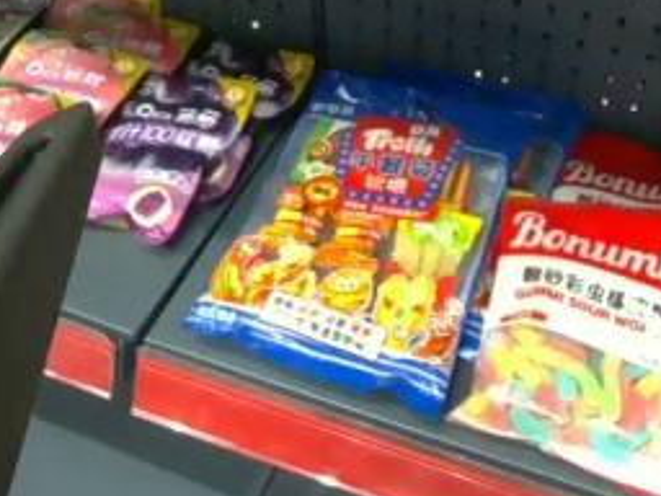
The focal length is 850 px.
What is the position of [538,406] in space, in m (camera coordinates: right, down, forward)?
(0.113, 0.086, 0.467)

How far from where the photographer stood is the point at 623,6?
56.7 centimetres

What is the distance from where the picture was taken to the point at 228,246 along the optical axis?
0.574 metres

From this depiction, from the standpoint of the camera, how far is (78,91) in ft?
2.103

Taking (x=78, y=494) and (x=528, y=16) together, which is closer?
(x=528, y=16)

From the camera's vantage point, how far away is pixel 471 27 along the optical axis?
0.626 metres

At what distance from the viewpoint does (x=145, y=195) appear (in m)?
0.583

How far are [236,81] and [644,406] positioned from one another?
1.260 ft

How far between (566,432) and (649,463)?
0.045 meters

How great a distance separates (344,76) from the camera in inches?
25.04

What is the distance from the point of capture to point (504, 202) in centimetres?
55.7

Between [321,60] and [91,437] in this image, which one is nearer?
[321,60]

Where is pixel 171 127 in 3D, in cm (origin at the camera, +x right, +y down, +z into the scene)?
(-11.9, -9.0, 63.0)

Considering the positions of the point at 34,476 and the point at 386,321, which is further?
the point at 34,476

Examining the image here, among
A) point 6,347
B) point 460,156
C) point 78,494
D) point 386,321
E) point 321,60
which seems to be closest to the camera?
point 6,347

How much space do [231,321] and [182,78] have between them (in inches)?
10.23

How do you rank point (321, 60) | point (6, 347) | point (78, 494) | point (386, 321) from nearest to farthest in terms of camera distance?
point (6, 347), point (386, 321), point (321, 60), point (78, 494)

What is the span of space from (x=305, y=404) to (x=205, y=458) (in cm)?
44.3

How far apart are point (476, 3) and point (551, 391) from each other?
0.295 m

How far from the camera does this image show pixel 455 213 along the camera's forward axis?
0.540m

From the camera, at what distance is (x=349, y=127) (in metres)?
0.598

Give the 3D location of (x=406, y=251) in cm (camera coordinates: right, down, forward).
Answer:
(4.7, 0.2, 52.5)

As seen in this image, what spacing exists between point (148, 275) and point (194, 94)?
168mm
